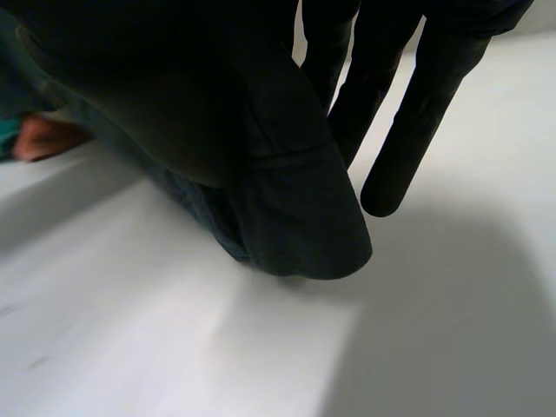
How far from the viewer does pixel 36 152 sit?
428mm

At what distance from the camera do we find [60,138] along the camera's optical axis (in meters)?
0.44

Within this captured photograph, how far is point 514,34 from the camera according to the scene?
1.774 feet

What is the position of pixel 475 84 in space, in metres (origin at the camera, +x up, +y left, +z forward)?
(0.112, -0.186, 0.314)

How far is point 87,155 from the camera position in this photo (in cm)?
40.9

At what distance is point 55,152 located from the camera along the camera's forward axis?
0.44m

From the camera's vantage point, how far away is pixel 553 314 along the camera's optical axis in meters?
0.12

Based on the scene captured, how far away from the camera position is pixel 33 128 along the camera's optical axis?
0.42 meters

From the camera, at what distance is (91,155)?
1.321ft

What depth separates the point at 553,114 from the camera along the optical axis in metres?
0.23
